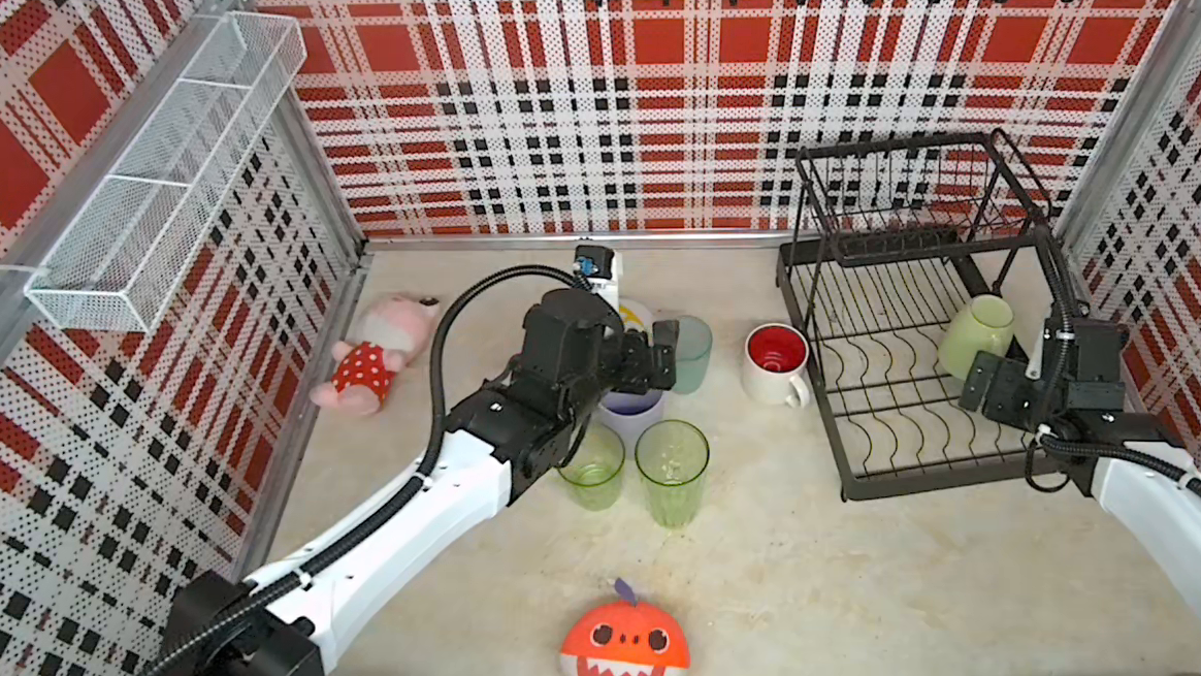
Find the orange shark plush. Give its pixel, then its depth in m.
(620, 661), 0.755 m
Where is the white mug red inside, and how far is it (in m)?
(777, 355), 1.066 m
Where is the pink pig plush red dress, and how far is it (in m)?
(366, 366), 1.003 m
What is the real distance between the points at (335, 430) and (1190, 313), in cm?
113.4
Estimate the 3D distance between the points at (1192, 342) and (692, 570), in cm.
70.9
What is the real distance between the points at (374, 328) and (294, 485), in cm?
22.4
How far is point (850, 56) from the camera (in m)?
1.04
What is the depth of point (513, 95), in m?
1.08
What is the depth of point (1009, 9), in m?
0.98
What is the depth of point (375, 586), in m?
0.47
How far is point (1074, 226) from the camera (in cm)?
121.9
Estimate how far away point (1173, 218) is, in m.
1.02
